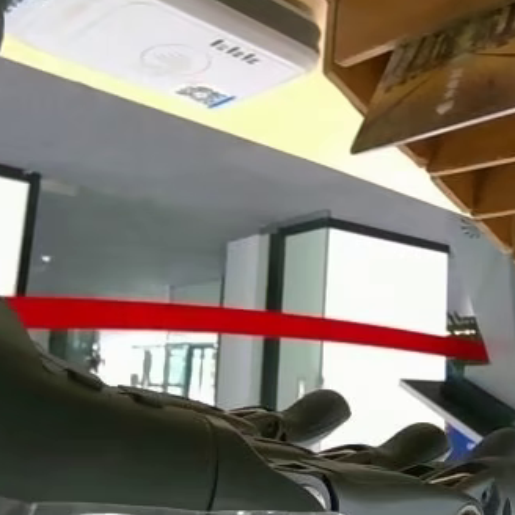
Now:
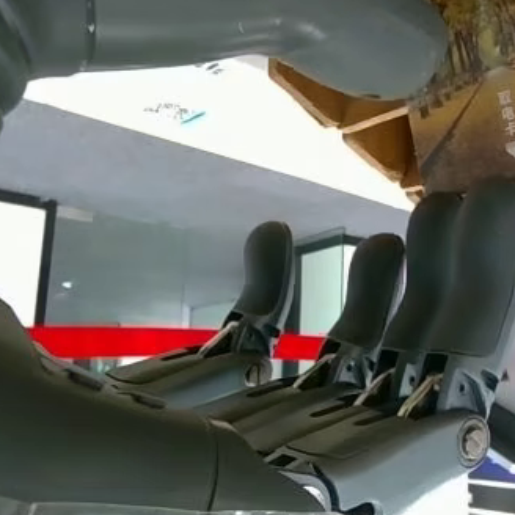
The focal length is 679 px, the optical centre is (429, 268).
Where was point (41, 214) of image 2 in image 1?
[24, 186]
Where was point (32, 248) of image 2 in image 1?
[14, 221]
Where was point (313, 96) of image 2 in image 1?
[359, 92]
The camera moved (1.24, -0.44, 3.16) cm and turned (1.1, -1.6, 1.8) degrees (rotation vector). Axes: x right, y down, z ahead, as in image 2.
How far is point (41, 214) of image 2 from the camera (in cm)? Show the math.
Match in image 1: (24, 186)
Lens distortion: small
With the camera's turn undone = (24, 186) rotated by (-1.1, 1.6, -1.8) degrees = (48, 213)
Disparity in x = 48 − 41 = 7 px, too small to triangulate
Estimated depth ≈ 299.3 cm
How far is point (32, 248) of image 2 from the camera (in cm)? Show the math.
Match in image 1: (14, 221)
Lens distortion: small
With the camera's turn undone = (14, 221) rotated by (-1.1, 1.6, -1.8) degrees = (39, 247)
Disparity in x = 39 − 32 = 7 px, too small to triangulate
Estimated depth ≈ 296.3 cm
